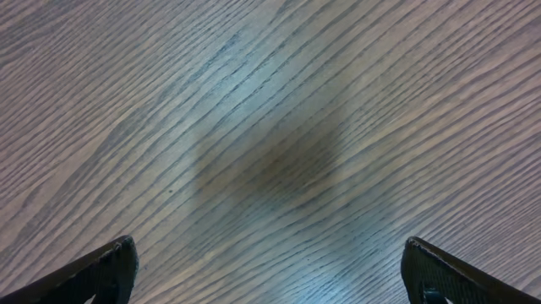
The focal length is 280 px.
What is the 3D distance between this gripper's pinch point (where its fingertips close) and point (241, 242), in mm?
125

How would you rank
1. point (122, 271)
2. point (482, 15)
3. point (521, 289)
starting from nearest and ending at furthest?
point (122, 271) < point (482, 15) < point (521, 289)

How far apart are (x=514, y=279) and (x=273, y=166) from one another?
0.211m

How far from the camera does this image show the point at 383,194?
0.208m

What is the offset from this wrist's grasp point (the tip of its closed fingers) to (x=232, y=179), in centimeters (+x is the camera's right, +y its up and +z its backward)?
(-2.7, 1.3, -11.2)

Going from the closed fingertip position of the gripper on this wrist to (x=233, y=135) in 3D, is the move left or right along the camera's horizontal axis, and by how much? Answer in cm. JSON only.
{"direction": "left", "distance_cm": 2.5}

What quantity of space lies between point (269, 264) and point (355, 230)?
72mm

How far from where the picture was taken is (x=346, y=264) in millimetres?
214

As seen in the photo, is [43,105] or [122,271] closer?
[122,271]

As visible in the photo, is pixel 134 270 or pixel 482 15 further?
pixel 482 15

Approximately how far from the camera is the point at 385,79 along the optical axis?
19.8 cm

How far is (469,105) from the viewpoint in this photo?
20.0cm

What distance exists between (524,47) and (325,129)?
153 millimetres

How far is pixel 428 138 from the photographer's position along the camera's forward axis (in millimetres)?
203

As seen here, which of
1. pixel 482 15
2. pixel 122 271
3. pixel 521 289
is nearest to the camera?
pixel 122 271

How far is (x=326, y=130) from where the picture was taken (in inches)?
7.96

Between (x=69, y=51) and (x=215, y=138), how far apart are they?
12.2 cm

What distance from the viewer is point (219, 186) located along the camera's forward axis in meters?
0.207

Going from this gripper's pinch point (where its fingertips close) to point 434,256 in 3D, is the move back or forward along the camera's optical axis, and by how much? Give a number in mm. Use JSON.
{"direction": "back", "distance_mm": 18}

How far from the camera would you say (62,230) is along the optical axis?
211 millimetres

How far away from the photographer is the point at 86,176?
20.6cm

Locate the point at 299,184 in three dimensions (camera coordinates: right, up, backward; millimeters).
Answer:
(24, -25, -207)

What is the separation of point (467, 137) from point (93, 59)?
0.281 m

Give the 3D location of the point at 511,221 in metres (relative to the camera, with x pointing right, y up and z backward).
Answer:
(0.188, -0.055, -0.210)

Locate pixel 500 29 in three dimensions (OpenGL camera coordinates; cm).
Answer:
(16.6, 8.7, -19.4)

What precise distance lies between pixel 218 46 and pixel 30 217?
19.6cm
